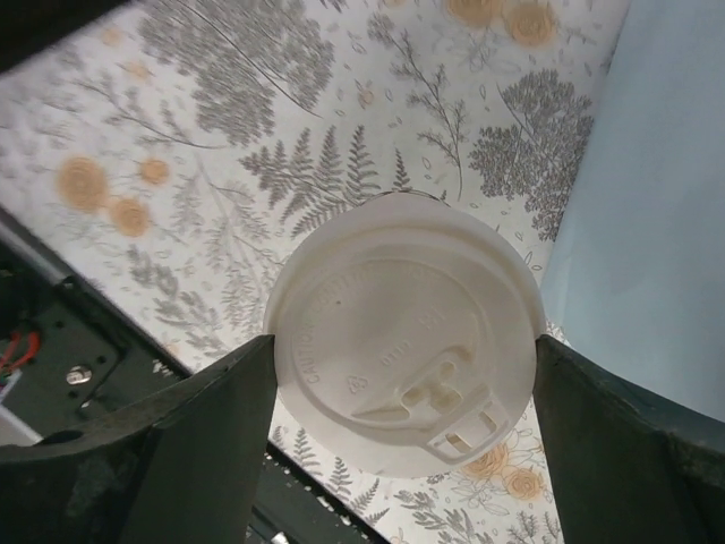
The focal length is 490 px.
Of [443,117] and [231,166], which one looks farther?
[231,166]

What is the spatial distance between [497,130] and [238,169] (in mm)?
182

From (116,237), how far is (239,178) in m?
0.105

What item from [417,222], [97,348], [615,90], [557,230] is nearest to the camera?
[417,222]

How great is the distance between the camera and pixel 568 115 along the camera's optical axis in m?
0.315

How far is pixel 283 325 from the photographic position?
14.4 cm

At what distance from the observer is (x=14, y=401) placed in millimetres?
413

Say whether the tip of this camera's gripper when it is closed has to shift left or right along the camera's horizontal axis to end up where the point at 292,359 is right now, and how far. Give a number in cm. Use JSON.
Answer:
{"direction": "left", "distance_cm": 3.3}

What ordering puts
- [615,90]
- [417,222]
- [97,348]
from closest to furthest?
1. [417,222]
2. [615,90]
3. [97,348]

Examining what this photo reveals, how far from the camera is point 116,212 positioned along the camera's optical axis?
0.374 meters

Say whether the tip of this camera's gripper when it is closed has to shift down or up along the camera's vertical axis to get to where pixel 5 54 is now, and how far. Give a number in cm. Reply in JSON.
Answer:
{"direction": "up", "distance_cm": 7.0}

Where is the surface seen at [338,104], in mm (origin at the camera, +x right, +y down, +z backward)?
(-16, -113, -336)

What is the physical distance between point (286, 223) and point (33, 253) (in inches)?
7.59

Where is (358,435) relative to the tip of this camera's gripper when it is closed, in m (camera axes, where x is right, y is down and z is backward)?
(-0.014, 0.030, -0.002)

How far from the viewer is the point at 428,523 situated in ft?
1.277

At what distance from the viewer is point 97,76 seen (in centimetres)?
35.5

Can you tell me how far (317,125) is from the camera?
340mm

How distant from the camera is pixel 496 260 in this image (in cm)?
13.6

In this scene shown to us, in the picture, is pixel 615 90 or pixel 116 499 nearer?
pixel 116 499

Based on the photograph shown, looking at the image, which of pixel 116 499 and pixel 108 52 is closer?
pixel 116 499

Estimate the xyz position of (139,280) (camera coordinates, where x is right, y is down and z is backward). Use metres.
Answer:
(-0.165, 0.006, -0.382)

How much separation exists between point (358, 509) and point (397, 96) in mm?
318

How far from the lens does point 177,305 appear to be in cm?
38.1

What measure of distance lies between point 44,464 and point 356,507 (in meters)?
0.382

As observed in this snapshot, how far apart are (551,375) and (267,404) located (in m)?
0.074

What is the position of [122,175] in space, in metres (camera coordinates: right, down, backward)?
(-0.171, -0.069, -0.367)

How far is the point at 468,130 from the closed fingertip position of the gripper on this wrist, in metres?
0.220
